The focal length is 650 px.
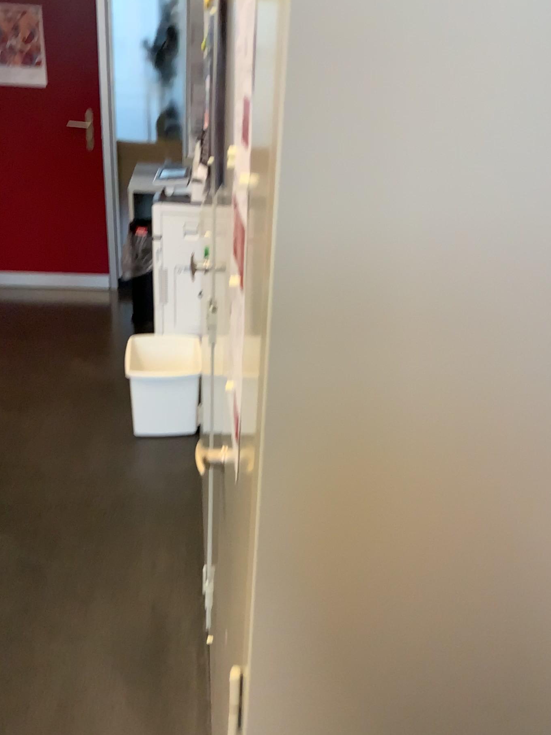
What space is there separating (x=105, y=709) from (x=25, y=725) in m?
0.19

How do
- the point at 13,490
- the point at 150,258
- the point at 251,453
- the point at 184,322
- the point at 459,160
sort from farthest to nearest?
1. the point at 150,258
2. the point at 184,322
3. the point at 13,490
4. the point at 251,453
5. the point at 459,160

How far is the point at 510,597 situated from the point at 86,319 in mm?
3594

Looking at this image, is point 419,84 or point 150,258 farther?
point 150,258

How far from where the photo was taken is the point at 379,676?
57cm

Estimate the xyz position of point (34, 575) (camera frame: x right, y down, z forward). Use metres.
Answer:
(-0.74, 0.64, 1.99)

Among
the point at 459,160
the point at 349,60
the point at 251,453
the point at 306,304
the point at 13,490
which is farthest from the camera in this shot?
the point at 13,490

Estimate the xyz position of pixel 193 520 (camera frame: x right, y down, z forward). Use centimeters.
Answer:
(-28, 53, 225)

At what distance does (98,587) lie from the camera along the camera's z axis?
1.96 m

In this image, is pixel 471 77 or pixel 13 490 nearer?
pixel 471 77

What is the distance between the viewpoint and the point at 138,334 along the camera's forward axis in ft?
11.8

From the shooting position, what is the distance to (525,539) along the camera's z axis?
1.65ft

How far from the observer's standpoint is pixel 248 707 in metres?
0.57

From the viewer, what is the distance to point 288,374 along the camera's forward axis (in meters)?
0.42

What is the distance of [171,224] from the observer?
10.7ft

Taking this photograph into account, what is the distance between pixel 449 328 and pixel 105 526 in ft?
6.55

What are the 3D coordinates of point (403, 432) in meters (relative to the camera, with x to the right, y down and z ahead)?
(0.09, 0.04, 0.45)

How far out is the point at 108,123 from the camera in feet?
13.4

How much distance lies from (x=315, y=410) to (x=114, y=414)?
8.42ft

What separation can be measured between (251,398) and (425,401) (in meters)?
0.15

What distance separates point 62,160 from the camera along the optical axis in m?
4.12

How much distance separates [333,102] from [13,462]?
2451mm

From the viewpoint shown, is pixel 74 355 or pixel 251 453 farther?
pixel 74 355
